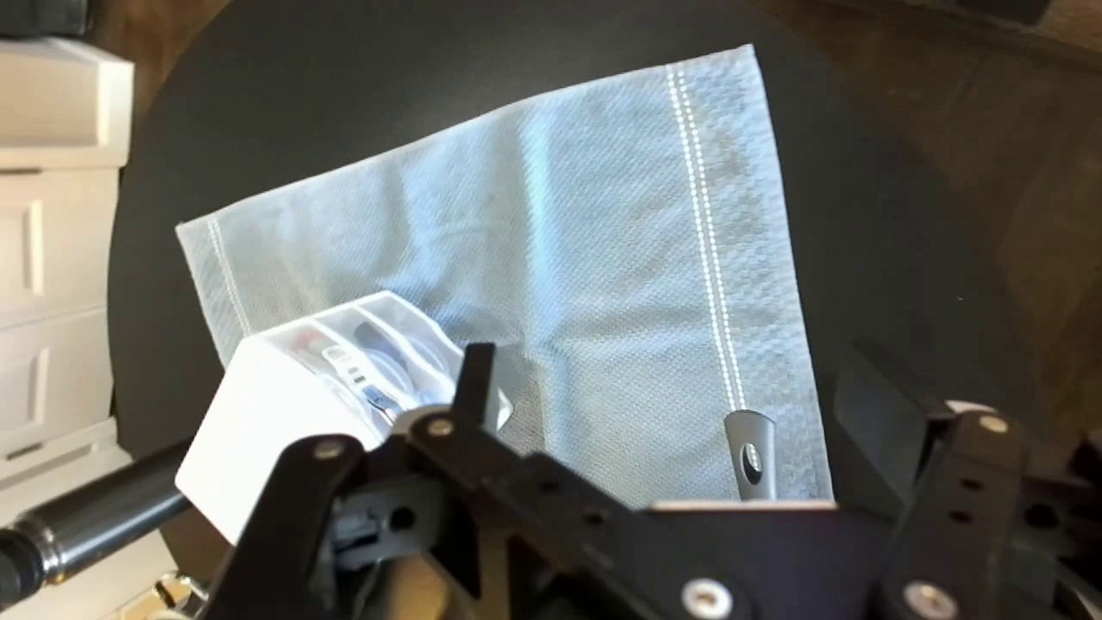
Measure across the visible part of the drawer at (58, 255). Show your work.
Physical size: about 41.4 cm
Edge pixels: (58, 170), (58, 313)
Apparent size = 313 - 170 = 143 px
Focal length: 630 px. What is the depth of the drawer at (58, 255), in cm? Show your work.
Distance = focal length * physical size / apparent size = 630 * 41.4 / 143 = 182.4 cm
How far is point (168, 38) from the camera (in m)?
1.800
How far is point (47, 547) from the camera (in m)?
0.618
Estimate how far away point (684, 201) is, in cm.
47.5
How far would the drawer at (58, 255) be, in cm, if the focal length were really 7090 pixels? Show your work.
Distance = focal length * physical size / apparent size = 7090 * 41.4 / 143 = 2052.6 cm
